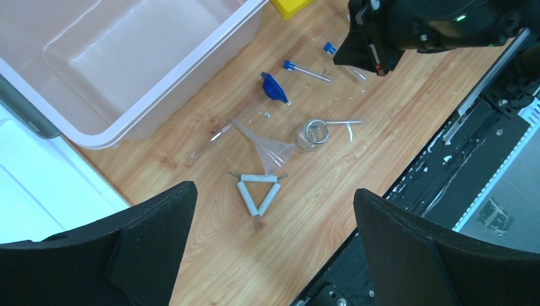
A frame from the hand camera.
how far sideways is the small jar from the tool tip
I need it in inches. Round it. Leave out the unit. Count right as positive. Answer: 2
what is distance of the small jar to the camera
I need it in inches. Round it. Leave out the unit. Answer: 15
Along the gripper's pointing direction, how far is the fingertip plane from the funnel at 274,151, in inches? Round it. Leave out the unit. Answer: 8
